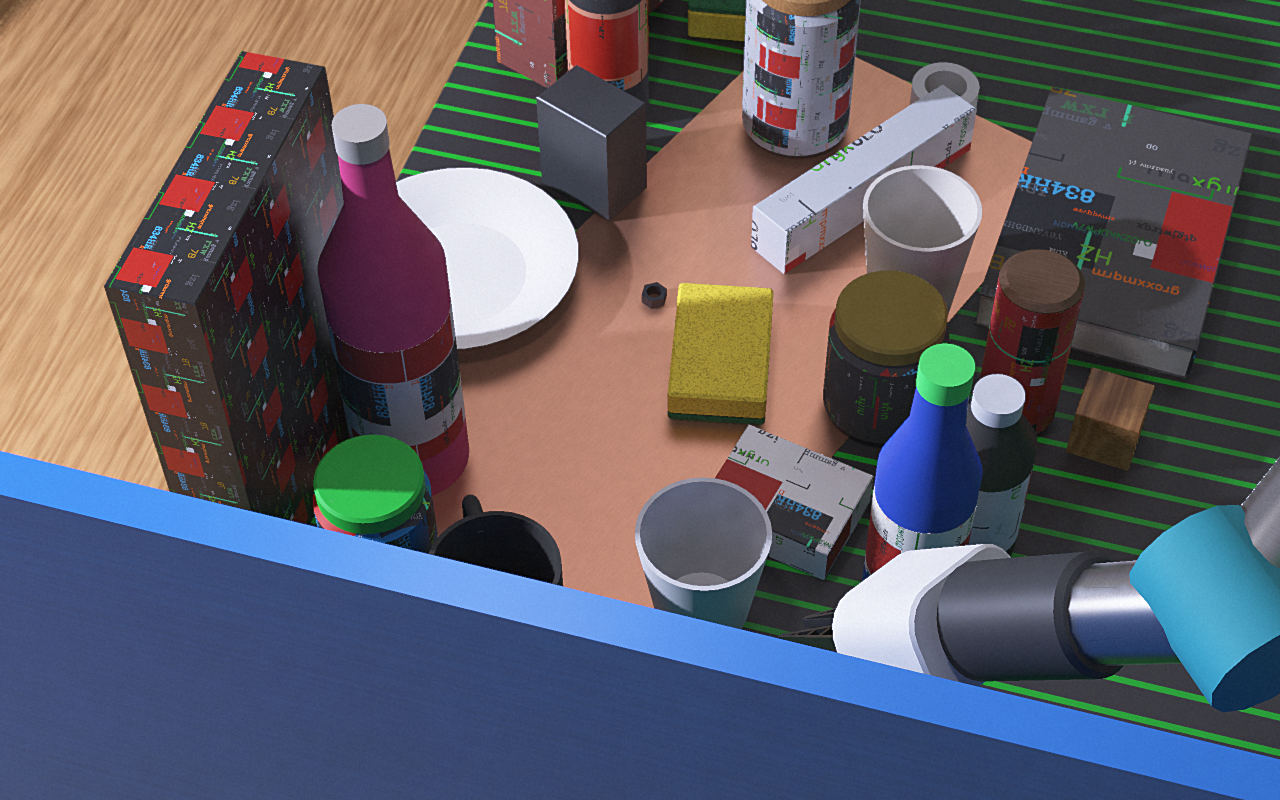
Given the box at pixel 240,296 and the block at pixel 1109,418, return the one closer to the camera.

The box.

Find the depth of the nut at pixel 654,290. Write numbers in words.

One hundred forty-five centimetres.

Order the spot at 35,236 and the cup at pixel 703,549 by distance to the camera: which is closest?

The cup at pixel 703,549.

